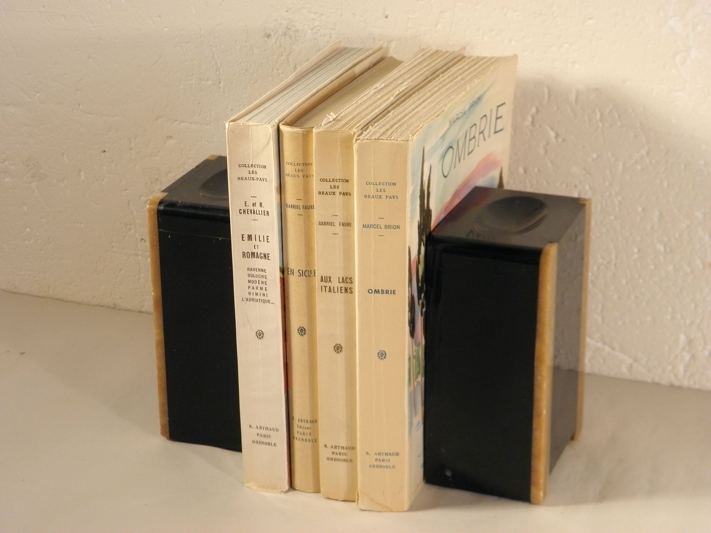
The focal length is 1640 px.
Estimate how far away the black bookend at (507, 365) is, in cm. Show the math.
Edge pixels: (511, 190), (497, 496)
True size ≈ 17.4 cm
Size in the image = √((511 − 497)² + (496 − 190)²) = 306 px
Depth = focal length × true size ÷ size in the image = 1640 × 17.4 ÷ 306 = 93.3 cm
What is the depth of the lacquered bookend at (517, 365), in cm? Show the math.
Edge pixels: (509, 189), (497, 495)
True size ≈ 17.4 cm
Size in the image = √((509 − 497)² + (495 − 189)²) = 306 px
Depth = focal length × true size ÷ size in the image = 1640 × 17.4 ÷ 306 = 93.3 cm
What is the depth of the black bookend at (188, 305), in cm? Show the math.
Edge pixels: (192, 167), (207, 446)
True size ≈ 16.8 cm
Size in the image = √((207 − 192)² + (446 − 167)²) = 279 px
Depth = focal length × true size ÷ size in the image = 1640 × 16.8 ÷ 279 = 98.8 cm
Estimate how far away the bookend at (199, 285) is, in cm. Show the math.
Edge pixels: (190, 169), (205, 445)
True size ≈ 16.6 cm
Size in the image = √((205 − 190)² + (445 − 169)²) = 276 px
Depth = focal length × true size ÷ size in the image = 1640 × 16.6 ÷ 276 = 98.6 cm
